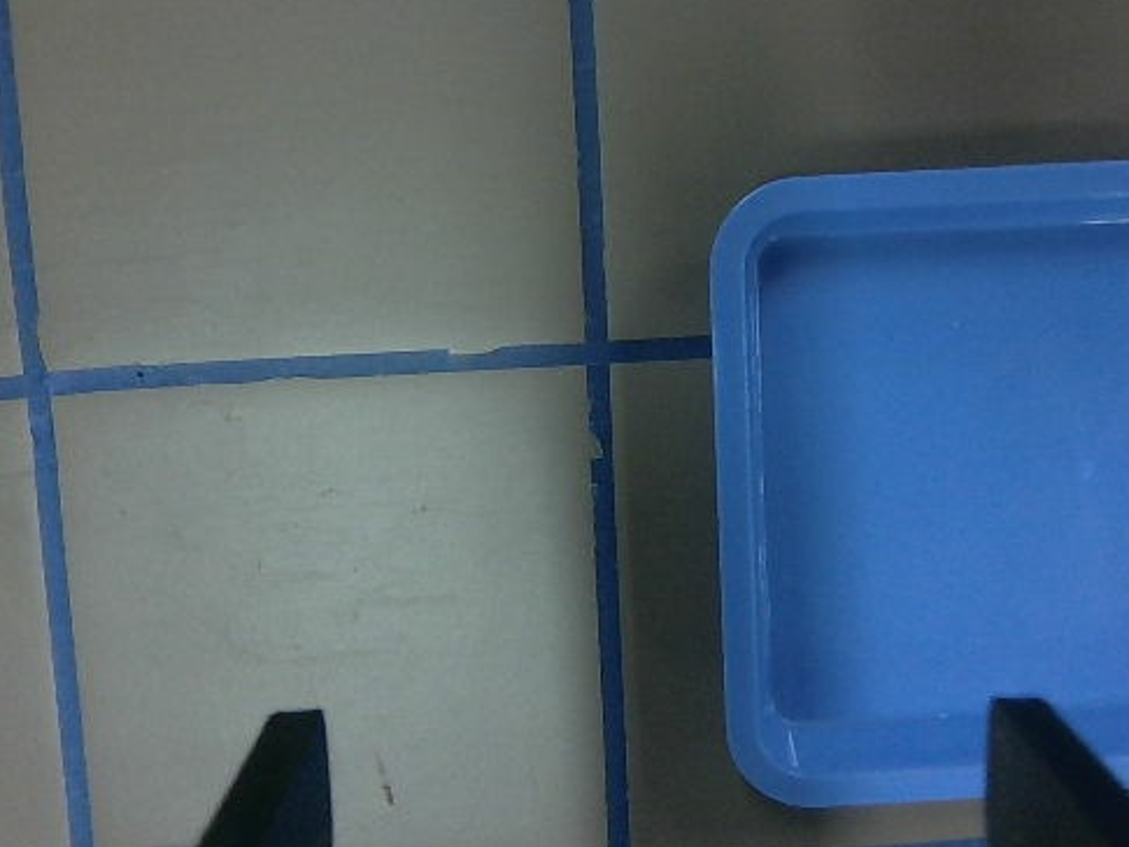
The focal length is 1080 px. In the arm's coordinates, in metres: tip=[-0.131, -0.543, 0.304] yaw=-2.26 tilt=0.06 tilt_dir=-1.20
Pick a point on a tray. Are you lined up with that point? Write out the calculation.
Tray: at (1011, 385)
Spot straight below the gripper: (577, 434)
Offset right in the picture ≈ 0.188 m
Offset up in the picture ≈ 0.017 m
Picture right, in the arm's axes = (cos(yaw), sin(yaw)) = (cos(-2.26), sin(-2.26)) = (-0.636, -0.772)
Picture up, in the arm's axes = (-sin(yaw), cos(yaw)) = (0.772, -0.636)
Move = offset right × picture right + offset up × picture up = 0.188 × (-0.636, -0.772) + 0.017 × (0.772, -0.636) = (-0.106, -0.156) m
New position = tip + move = (-0.131, -0.543) + (-0.106, -0.156) = (-0.237, -0.699) m
Length of the move = √((-0.106)² + (-0.156)²) = 0.189 m
Lined up (within 0.02 m)? 0.189 ≥ 0.02, so no
